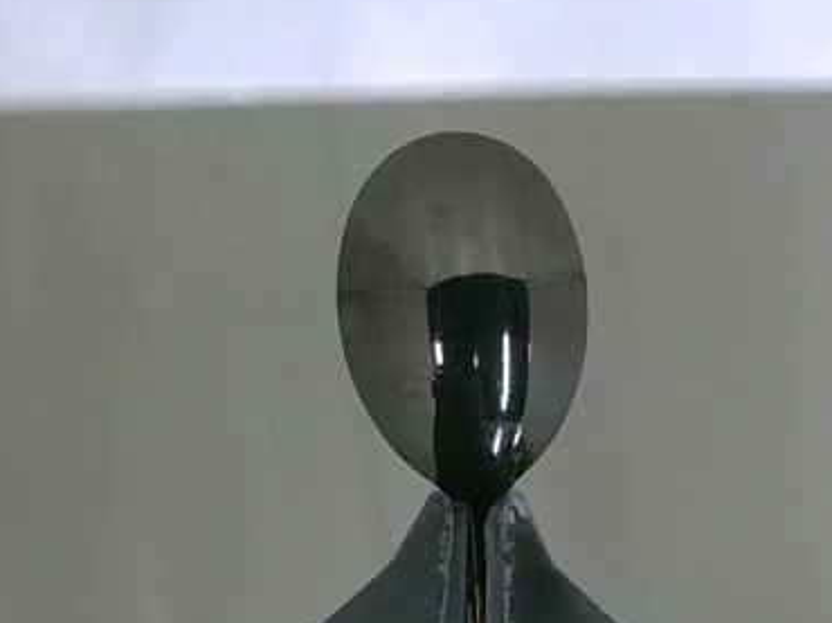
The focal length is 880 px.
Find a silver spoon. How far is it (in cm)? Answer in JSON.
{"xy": [457, 273], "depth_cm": 12.8}
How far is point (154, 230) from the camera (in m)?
0.31
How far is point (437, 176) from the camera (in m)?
0.14
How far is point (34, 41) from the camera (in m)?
0.28
